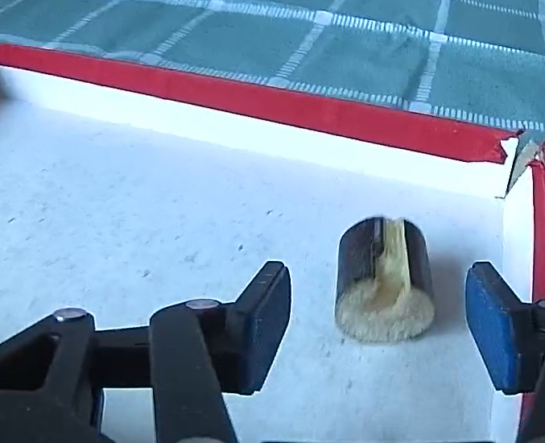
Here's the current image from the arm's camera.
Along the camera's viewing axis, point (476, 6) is 477 mm out.
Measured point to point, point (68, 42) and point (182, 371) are 391 mm apart.
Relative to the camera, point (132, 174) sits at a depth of 285 mm.
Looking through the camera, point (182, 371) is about 79 mm away.
